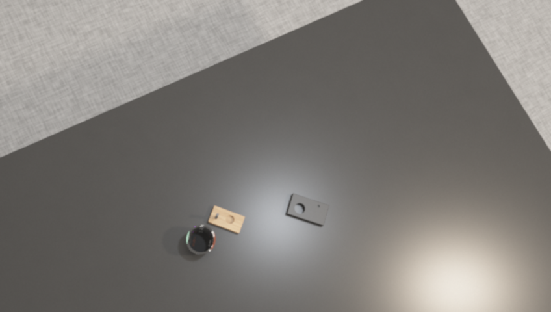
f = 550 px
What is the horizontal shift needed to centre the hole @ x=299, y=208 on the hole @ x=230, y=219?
About 13.3 cm
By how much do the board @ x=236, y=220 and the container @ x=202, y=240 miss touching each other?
About 1.5 cm
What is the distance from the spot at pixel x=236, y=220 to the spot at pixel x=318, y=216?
About 15.5 cm
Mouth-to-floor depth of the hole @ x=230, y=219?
About 0.7 cm
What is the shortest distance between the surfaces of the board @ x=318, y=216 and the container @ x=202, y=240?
About 14.5 cm
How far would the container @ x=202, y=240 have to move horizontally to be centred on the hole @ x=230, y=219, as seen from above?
About 6.7 cm
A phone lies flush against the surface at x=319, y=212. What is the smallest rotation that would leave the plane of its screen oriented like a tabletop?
About 0°
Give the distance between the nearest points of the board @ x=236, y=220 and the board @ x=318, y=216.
About 7.9 cm
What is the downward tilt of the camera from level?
About 73°
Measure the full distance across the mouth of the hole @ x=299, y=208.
About 2.0 cm
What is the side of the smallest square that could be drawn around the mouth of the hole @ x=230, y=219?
About 1.6 cm
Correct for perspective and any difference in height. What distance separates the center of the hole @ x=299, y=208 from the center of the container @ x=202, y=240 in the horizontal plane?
About 19.5 cm
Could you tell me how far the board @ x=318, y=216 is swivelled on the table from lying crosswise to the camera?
About 17°
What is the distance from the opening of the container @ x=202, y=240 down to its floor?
About 4.5 cm
